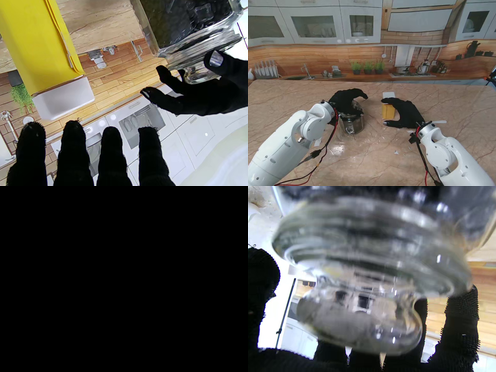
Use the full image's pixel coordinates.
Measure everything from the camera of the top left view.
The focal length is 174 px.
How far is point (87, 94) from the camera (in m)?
0.20
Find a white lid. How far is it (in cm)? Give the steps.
Pixel: (64, 101)
Edge pixels: (37, 109), (91, 88)
Size in the image = sqrt((91 - 37)^2 + (109 - 88)^2) = 58 px
Actual size: about 6.8 cm
Depth = focal length * actual size / size in the image = 174 * 6.8 / 58 = 20.4 cm
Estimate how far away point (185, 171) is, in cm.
78.8
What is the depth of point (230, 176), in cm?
91.2
